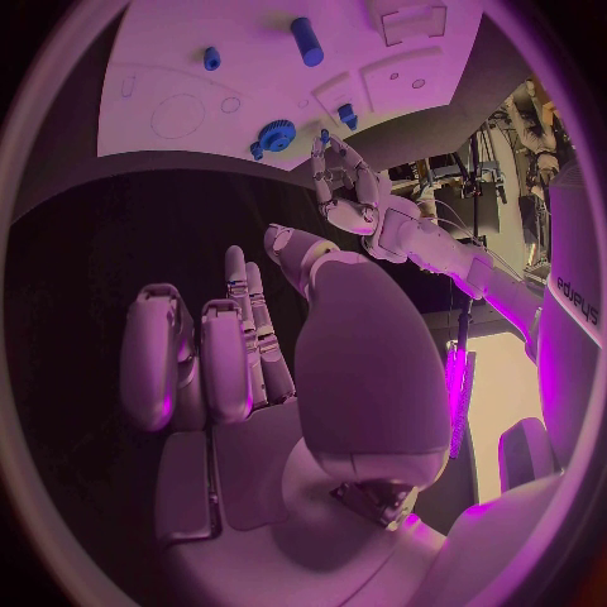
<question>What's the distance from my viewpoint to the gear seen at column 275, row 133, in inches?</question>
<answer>approximately 8.1in</answer>
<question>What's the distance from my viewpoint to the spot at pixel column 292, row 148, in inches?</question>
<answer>approximately 11.1in</answer>
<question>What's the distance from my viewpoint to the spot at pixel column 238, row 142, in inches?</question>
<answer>approximately 8.3in</answer>
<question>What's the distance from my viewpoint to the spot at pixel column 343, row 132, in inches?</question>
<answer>approximately 10.3in</answer>
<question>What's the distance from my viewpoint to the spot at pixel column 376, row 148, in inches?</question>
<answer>approximately 14.5in</answer>
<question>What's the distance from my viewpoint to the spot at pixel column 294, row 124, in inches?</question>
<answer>approximately 8.3in</answer>
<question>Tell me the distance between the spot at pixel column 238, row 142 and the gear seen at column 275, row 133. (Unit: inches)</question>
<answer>approximately 2.3in</answer>
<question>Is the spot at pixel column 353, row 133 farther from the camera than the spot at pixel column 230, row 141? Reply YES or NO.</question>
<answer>YES</answer>
